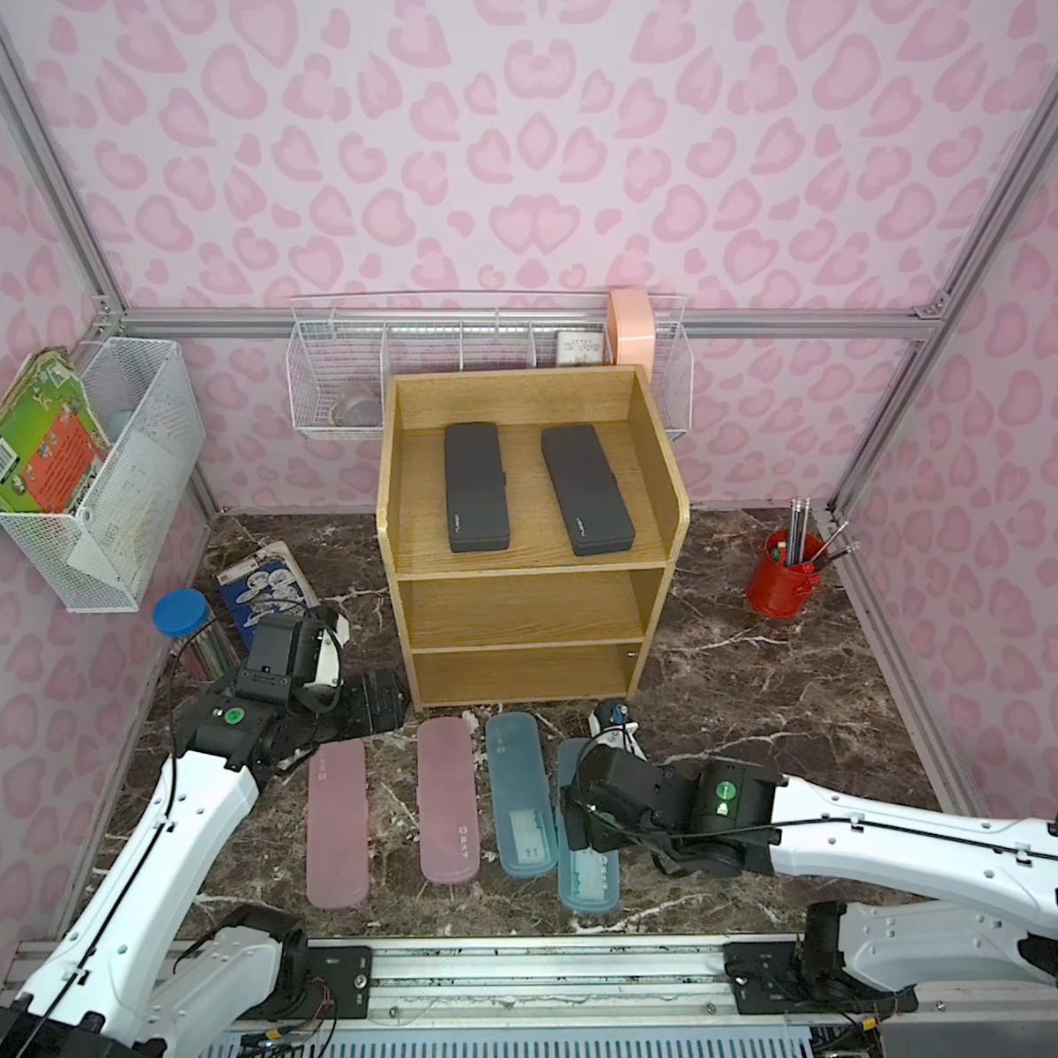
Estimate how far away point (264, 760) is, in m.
0.538
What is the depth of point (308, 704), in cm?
63.7
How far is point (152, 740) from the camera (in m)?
0.950
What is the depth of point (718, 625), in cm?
107.1
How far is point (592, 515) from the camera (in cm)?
74.3
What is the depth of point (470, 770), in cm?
91.4
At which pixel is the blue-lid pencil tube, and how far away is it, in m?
(202, 650), 0.875 m
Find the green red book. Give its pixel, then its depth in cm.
(40, 445), 73.4 cm
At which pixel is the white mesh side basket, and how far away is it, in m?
(100, 555), 0.736 m
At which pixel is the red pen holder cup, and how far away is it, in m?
(788, 569), 1.023 m
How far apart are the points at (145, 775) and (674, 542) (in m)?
0.777
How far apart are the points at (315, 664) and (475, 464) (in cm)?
32.8
